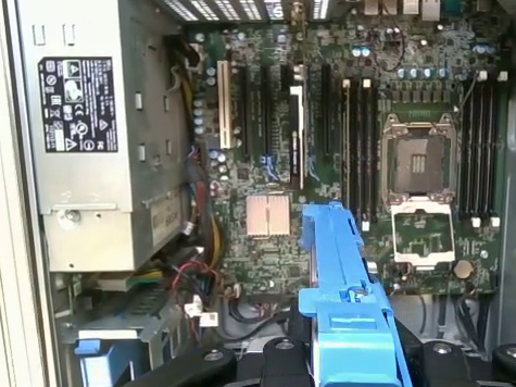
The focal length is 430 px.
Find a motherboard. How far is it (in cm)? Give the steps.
Position in the image: (376, 114)
Opposite edges: (202, 145), (504, 145)
Apparent span = 504 - 202 = 302 px
Real span ≈ 31.8 cm
Distance = focal length * real span / apparent span = 430 * 31.8 / 302 = 45.3 cm
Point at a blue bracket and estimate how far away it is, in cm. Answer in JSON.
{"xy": [359, 353], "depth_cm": 10.9}
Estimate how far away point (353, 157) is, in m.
0.45
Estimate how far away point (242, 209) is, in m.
0.46
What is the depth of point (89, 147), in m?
0.30
